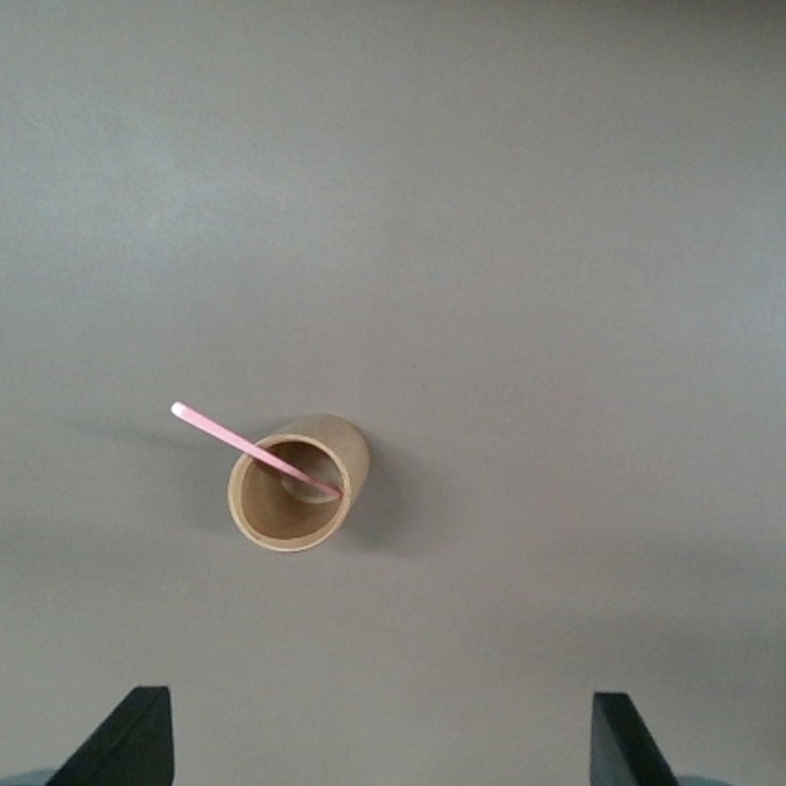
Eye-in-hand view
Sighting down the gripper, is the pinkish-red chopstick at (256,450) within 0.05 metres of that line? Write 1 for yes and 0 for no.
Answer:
0
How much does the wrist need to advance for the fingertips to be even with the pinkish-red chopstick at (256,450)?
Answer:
roughly 29.8 centimetres
